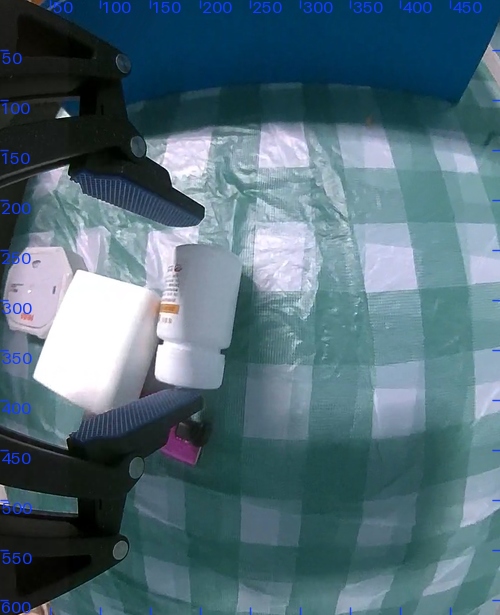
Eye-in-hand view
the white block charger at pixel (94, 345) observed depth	11.6 cm
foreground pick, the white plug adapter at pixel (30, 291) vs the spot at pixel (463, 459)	the spot at pixel (463, 459)
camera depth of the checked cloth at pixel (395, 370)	12.7 cm
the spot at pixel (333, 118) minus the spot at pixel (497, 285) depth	3.0 cm
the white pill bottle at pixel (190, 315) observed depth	11.5 cm
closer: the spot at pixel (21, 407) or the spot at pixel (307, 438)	the spot at pixel (307, 438)
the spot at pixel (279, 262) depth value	14.4 cm
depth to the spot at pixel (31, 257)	15.1 cm
